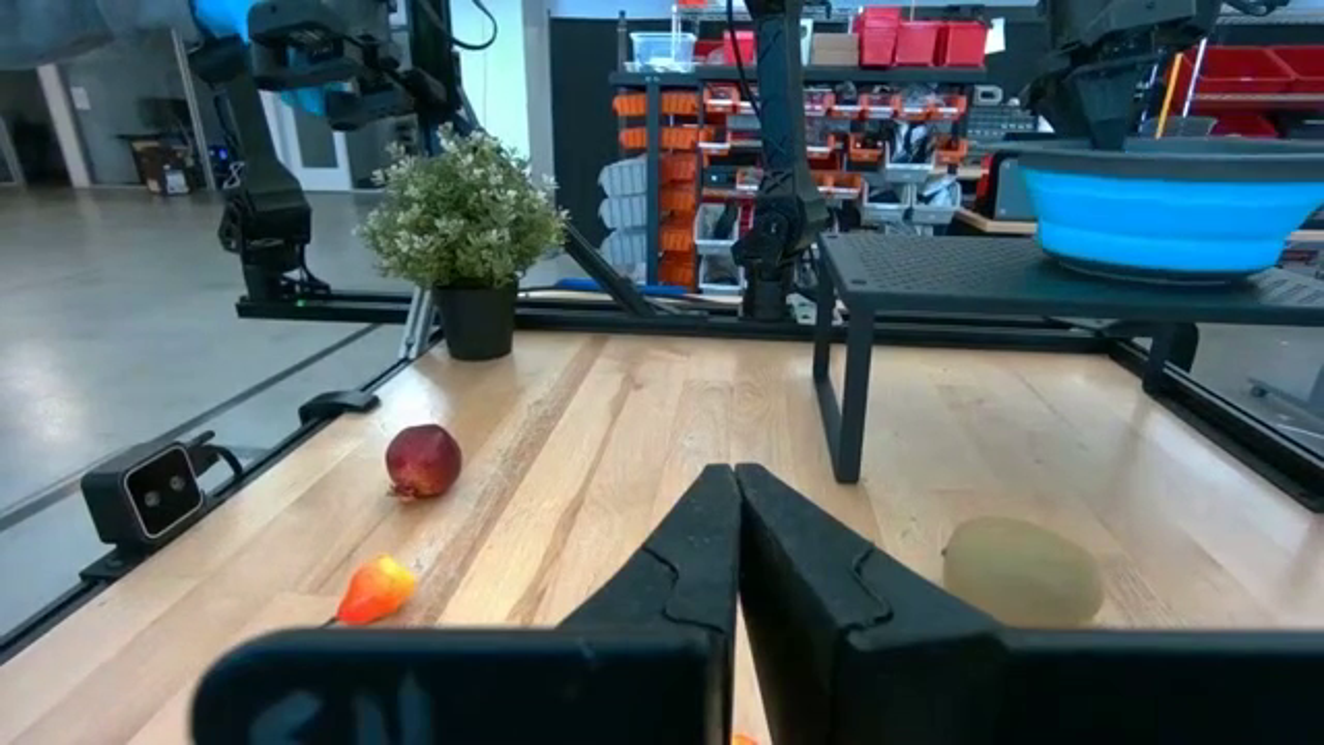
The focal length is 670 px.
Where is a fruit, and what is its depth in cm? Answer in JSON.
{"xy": [425, 458], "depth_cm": 42.4}
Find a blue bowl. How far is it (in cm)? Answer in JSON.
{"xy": [1180, 210], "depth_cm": 39.7}
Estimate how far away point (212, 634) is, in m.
0.32
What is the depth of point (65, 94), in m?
4.57
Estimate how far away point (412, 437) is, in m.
0.43
